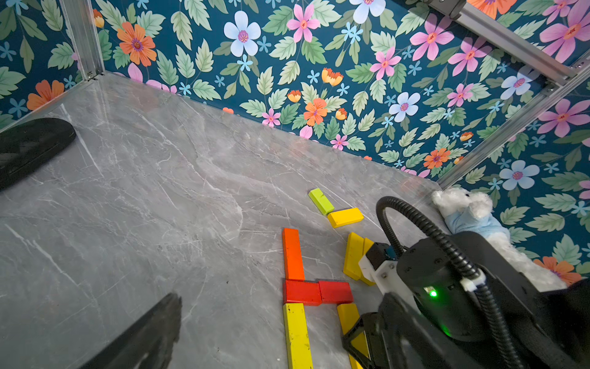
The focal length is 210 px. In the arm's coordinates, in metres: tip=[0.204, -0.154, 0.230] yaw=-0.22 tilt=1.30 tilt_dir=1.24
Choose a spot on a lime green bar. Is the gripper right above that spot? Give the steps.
Lime green bar: pixel (318, 197)
Spot straight below the gripper: below the image
Error right in the image ≈ 0.164 m
Error up in the image ≈ 0.293 m
Image right, in the arm's axes = (cos(yaw), sin(yaw)) = (cos(-0.22), sin(-0.22)) = (0.976, -0.218)
Image up, in the arm's axes = (-sin(yaw), cos(yaw)) = (0.218, 0.976)
Move = error right × image right + error up × image up = 0.164 × (0.976, -0.218) + 0.293 × (0.218, 0.976) = (0.224, 0.250) m
Target = tip + move = (0.204, -0.154) + (0.224, 0.250) = (0.428, 0.096) m
Distance to move = √(0.224² + 0.250²) = 0.336 m
Lined up (within 0.02 m)? 0.336 ≥ 0.02, so no
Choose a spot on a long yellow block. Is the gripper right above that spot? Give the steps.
Long yellow block: pixel (341, 218)
Spot straight below the gripper: below the image
Error right in the image ≈ 0.216 m
Error up in the image ≈ 0.251 m
Image right, in the arm's axes = (cos(yaw), sin(yaw)) = (cos(-0.22), sin(-0.22)) = (0.976, -0.218)
Image up, in the arm's axes = (-sin(yaw), cos(yaw)) = (0.218, 0.976)
Move = error right × image right + error up × image up = 0.216 × (0.976, -0.218) + 0.251 × (0.218, 0.976) = (0.266, 0.198) m
Target = tip + move = (0.204, -0.154) + (0.266, 0.198) = (0.470, 0.044) m
Distance to move = √(0.266² + 0.198²) = 0.332 m
Lined up (within 0.02 m)? 0.332 ≥ 0.02, so no
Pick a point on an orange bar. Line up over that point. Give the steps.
Orange bar: pixel (292, 249)
Spot straight below the gripper: below the image
Error right in the image ≈ 0.094 m
Error up in the image ≈ 0.155 m
Image right, in the arm's axes = (cos(yaw), sin(yaw)) = (cos(-0.22), sin(-0.22)) = (0.976, -0.218)
Image up, in the arm's axes = (-sin(yaw), cos(yaw)) = (0.218, 0.976)
Move = error right × image right + error up × image up = 0.094 × (0.976, -0.218) + 0.155 × (0.218, 0.976) = (0.126, 0.131) m
Target = tip + move = (0.204, -0.154) + (0.126, 0.131) = (0.330, -0.023) m
Distance to move = √(0.126² + 0.131²) = 0.182 m
Lined up before the move (within 0.02 m)? 0.182 ≥ 0.02, so no
